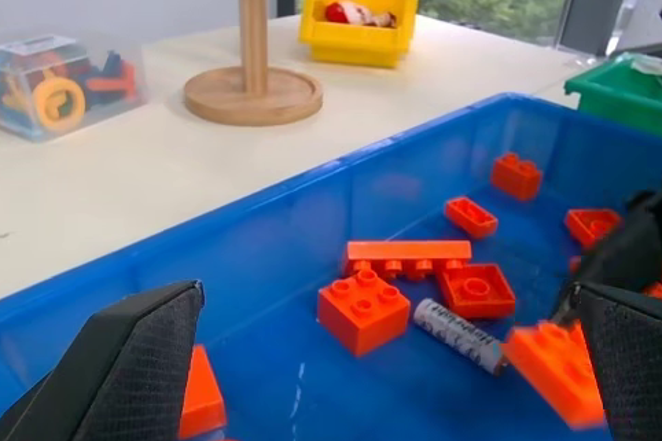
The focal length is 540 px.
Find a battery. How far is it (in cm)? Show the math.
Position in the image: (460, 334)
Edge pixels: (416, 306), (504, 363)
Apparent size = √((504 − 416)² + (363 − 306)²) = 105 px
True size ≈ 4.7 cm
Depth = focal length × true size / apparent size = 540 × 4.7 / 105 = 24.2 cm
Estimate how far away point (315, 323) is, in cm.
25.9
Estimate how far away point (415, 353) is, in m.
0.247
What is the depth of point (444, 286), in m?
0.270
